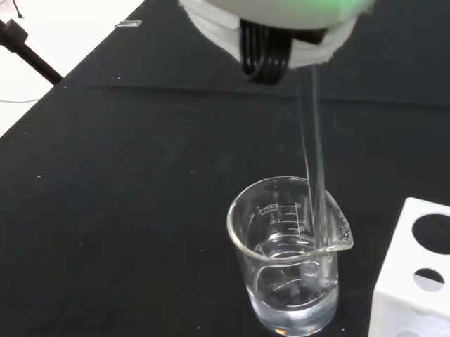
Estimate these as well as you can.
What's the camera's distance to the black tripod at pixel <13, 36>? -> about 0.608 metres
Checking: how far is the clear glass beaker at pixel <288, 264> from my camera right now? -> about 0.238 metres
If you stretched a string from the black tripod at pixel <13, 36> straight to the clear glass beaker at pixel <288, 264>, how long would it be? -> about 0.552 metres
